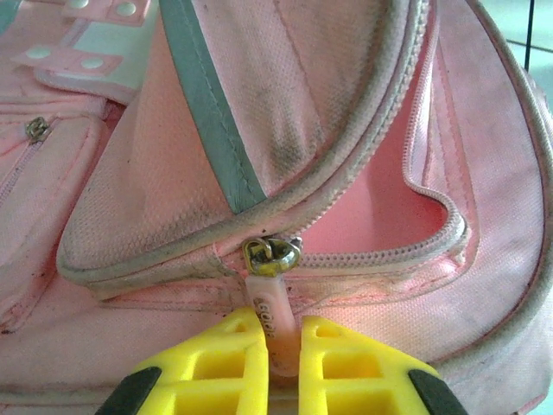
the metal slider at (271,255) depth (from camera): 81 millimeters
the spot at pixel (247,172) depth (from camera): 86 millimeters
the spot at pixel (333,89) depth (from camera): 87 millimeters
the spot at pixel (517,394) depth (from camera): 107 millimeters
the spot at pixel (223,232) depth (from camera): 85 millimeters
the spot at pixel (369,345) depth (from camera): 73 millimeters
